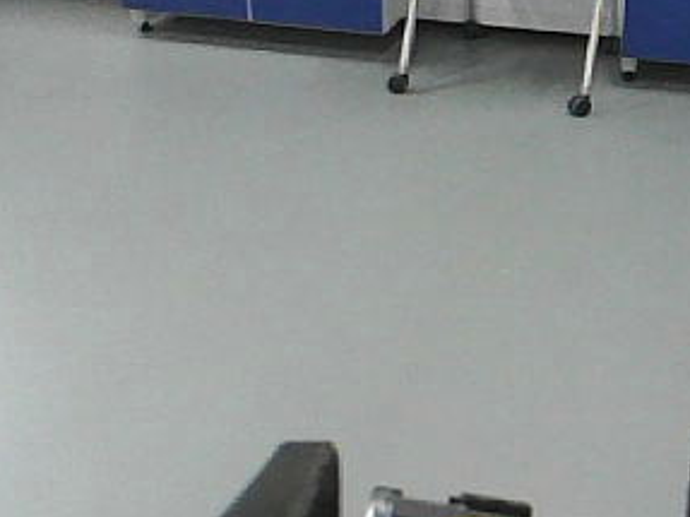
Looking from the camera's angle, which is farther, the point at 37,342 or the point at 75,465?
the point at 37,342

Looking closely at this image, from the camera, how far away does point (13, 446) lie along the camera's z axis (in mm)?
1845

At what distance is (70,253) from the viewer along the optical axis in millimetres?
2373

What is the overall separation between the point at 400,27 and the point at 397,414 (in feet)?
6.363

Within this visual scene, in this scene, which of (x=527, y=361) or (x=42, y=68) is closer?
(x=527, y=361)

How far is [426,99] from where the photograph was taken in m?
3.073

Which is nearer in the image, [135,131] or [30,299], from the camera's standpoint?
[30,299]

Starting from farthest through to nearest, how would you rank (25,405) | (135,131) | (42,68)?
(42,68), (135,131), (25,405)

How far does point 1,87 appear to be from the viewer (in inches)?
126.28

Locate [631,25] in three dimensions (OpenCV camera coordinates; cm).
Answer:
(74.7, -61.5, 305.4)

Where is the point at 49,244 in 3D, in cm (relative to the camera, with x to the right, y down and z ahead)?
(-56.5, -2.9, 241.8)

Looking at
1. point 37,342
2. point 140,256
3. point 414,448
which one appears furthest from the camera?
point 140,256

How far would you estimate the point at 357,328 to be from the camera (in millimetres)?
2092

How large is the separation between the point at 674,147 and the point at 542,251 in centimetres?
63.4

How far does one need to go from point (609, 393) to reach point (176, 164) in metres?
1.246

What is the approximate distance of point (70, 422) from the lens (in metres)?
1.892

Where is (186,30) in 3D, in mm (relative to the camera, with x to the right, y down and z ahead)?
(-465, -679, 3625)

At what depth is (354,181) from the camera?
2635 millimetres

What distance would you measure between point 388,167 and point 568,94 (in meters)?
0.653

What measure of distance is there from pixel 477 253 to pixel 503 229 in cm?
12.0

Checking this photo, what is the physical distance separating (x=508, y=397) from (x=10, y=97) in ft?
5.812

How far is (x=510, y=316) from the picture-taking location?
6.896ft

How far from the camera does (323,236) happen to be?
2.398m
